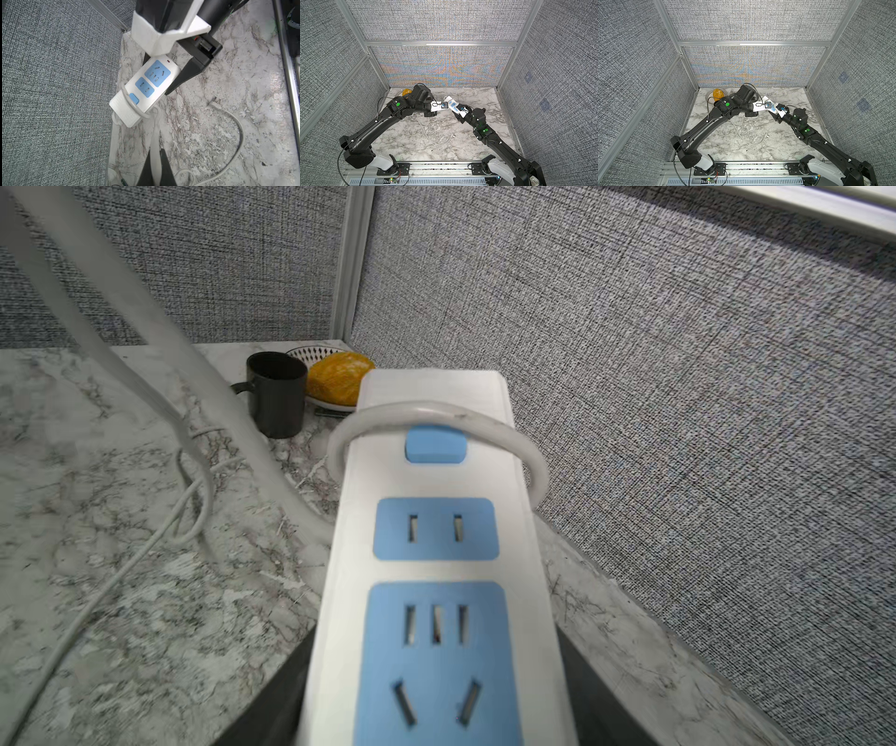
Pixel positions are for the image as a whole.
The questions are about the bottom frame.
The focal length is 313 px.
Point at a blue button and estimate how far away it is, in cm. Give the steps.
Position in the image: (434, 446)
Endpoints: (404, 445), (467, 445)
Apparent span = 467 - 404 = 63 px
Physical span ≈ 2.0 cm
Depth = focal length · physical span / apparent span = 313 · 2.0 / 63 = 9.9 cm
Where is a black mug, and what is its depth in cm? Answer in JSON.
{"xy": [276, 394], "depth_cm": 47.0}
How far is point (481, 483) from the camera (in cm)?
9.7
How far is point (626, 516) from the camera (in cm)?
46.6
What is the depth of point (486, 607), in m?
0.079
